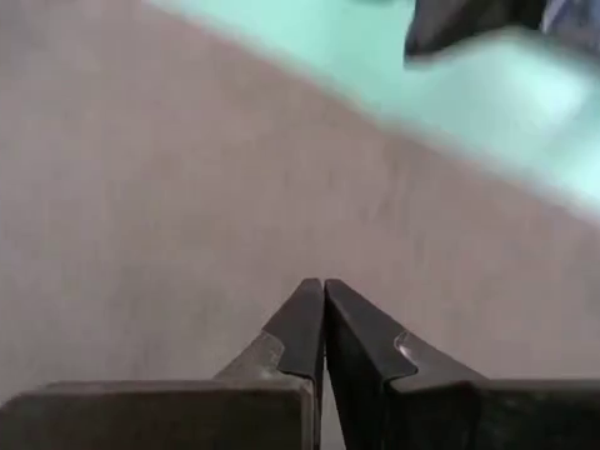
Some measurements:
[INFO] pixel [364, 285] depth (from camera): 18 cm
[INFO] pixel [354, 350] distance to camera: 7 cm
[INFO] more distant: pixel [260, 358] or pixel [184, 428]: pixel [260, 358]
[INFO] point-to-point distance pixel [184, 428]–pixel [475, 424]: 3 cm
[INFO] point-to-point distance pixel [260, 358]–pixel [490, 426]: 4 cm
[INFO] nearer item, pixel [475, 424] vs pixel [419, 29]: pixel [475, 424]
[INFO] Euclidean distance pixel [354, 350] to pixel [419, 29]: 16 cm
